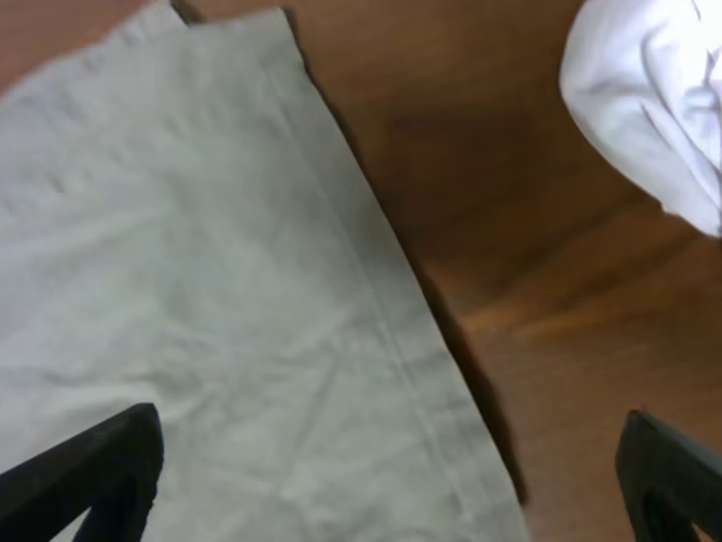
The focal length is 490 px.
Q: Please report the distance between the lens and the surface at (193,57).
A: It's 23.2 centimetres away.
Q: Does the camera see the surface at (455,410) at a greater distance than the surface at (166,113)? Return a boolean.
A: false
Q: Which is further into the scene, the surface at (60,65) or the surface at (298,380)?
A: The surface at (60,65) is deeper.
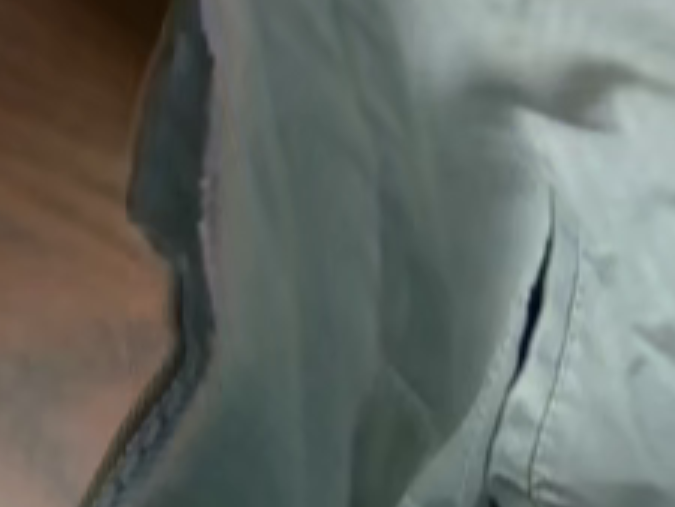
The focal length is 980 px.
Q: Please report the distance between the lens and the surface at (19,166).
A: It's 21.0 centimetres away.
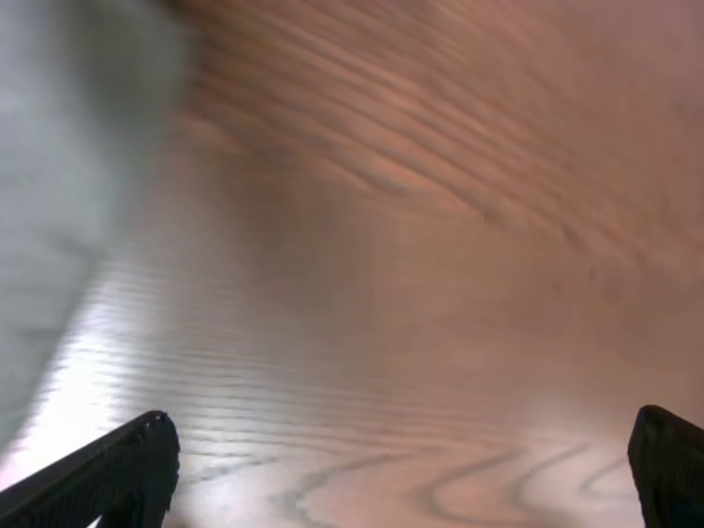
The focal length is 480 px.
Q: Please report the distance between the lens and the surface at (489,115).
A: It's 31.0 centimetres away.
